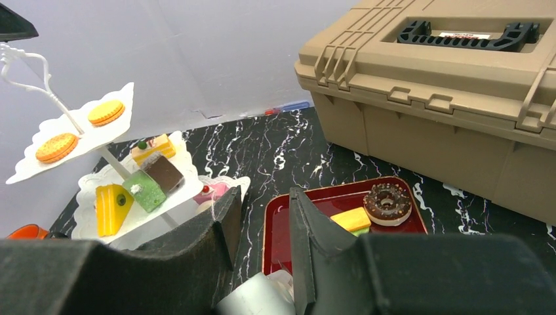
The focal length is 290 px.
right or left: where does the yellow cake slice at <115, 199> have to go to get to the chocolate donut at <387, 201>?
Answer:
Right
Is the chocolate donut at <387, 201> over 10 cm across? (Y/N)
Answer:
N
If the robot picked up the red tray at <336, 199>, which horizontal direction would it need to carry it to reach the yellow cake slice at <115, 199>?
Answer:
Left
